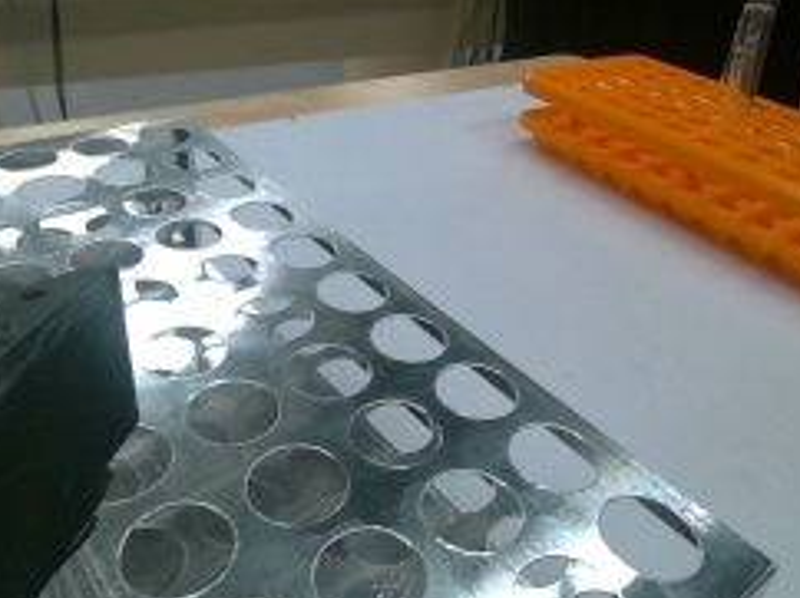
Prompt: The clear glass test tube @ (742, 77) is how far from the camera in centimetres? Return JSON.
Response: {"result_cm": 42.3}

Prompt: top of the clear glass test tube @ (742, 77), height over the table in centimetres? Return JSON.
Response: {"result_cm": 11.1}

